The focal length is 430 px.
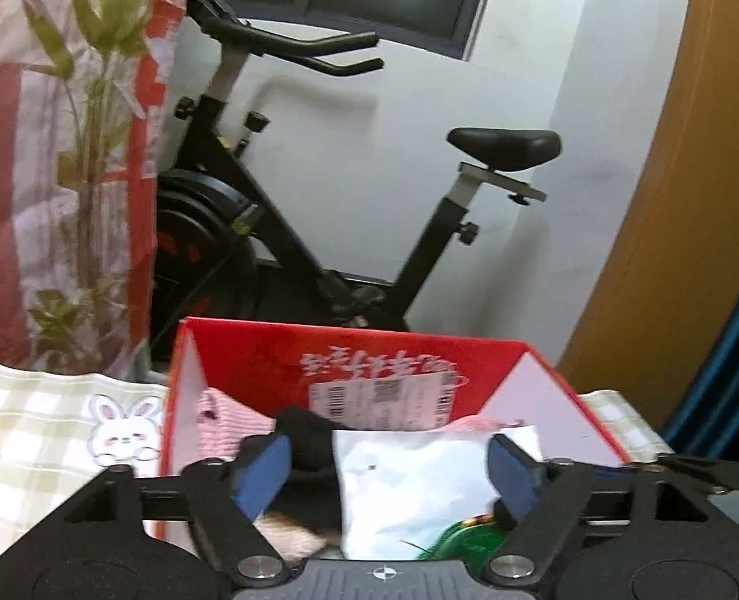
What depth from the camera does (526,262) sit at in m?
1.098

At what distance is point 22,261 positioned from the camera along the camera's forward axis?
45.2 cm

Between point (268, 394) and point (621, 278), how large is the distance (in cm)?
58.6

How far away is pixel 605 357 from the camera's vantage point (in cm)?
67.5

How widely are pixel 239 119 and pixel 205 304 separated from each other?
455 millimetres

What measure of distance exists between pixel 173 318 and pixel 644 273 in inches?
40.93

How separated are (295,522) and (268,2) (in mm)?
1409

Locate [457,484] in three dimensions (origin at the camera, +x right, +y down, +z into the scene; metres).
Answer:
(0.054, 0.113, 0.241)

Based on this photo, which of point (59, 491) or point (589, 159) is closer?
point (59, 491)

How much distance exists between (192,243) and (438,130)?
70.8 cm

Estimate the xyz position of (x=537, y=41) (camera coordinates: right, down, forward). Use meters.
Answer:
(0.458, -0.741, 0.976)

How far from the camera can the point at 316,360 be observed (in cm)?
32.9

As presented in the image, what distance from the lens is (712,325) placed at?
629 millimetres

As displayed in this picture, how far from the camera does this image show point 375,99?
108.0 cm

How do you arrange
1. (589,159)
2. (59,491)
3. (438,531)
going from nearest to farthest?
(438,531)
(59,491)
(589,159)

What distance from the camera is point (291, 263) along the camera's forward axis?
98.1 centimetres

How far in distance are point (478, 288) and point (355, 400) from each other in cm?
101.0

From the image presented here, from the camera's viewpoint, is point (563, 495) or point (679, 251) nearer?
point (563, 495)

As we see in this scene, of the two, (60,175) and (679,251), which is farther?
(679,251)

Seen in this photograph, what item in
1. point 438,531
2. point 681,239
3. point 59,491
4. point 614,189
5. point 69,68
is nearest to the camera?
point 438,531

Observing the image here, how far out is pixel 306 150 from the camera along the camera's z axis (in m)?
1.137

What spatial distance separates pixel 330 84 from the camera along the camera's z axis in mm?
1065

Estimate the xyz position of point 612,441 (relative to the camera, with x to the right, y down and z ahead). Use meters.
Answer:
(0.184, 0.104, 0.273)
